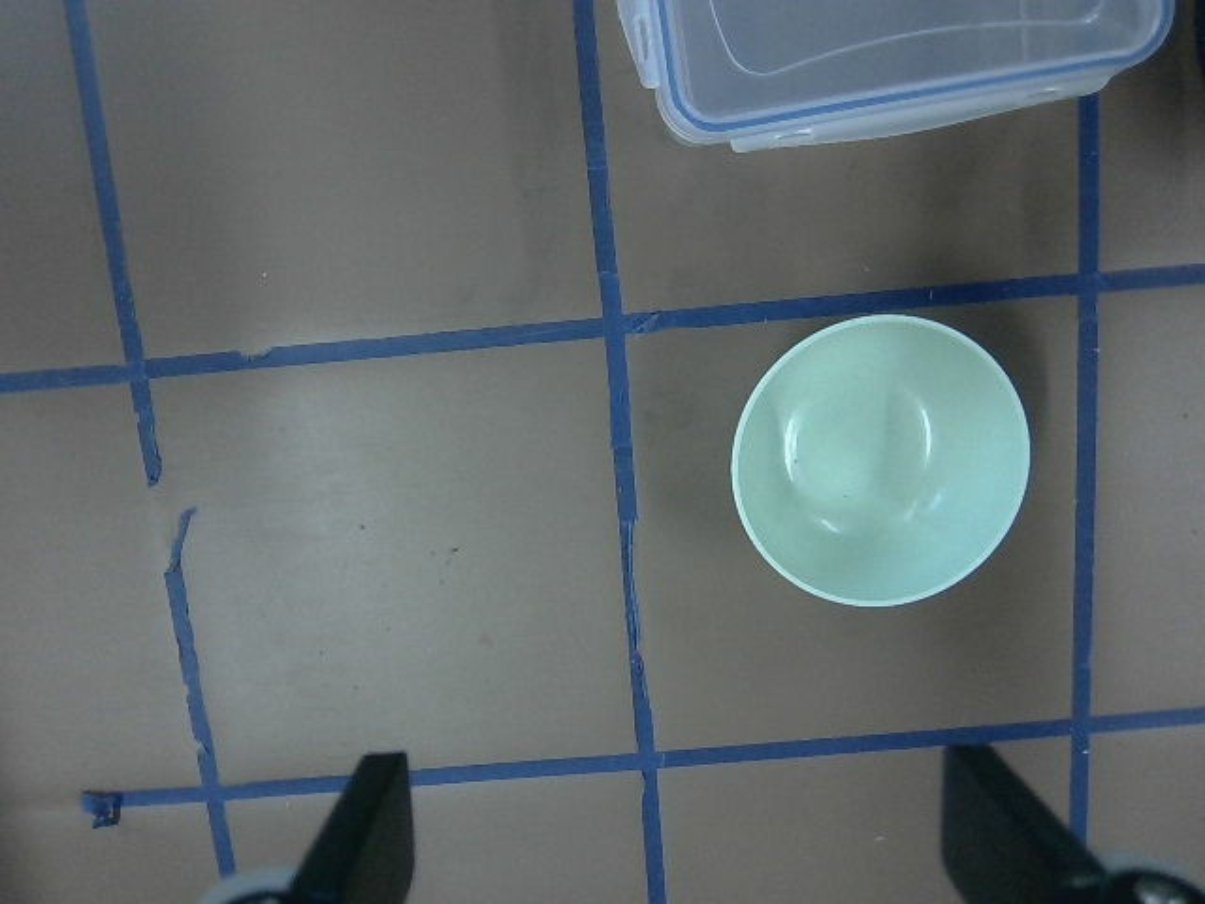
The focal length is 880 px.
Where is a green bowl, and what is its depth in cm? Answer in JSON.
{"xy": [880, 458], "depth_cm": 45.0}
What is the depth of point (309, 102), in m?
0.427
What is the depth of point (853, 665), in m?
0.477
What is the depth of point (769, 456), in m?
0.443
